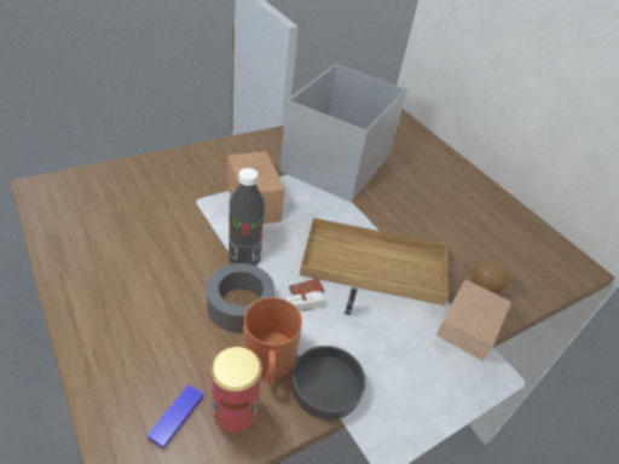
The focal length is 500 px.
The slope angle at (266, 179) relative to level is 0 deg.
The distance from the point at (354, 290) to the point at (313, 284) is 9.5cm.
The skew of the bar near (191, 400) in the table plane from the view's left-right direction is 62 deg.
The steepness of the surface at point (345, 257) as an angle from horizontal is 0 deg.
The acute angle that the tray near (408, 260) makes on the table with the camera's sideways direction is 10 deg.
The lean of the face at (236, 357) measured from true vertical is 90 deg.
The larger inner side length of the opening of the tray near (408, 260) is 27.5cm.
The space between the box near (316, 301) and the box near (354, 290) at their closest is 4.0cm.
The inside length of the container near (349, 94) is 22.5cm.
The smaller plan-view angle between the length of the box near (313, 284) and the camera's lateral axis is 24 deg.
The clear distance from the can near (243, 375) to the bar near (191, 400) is 1.9cm.
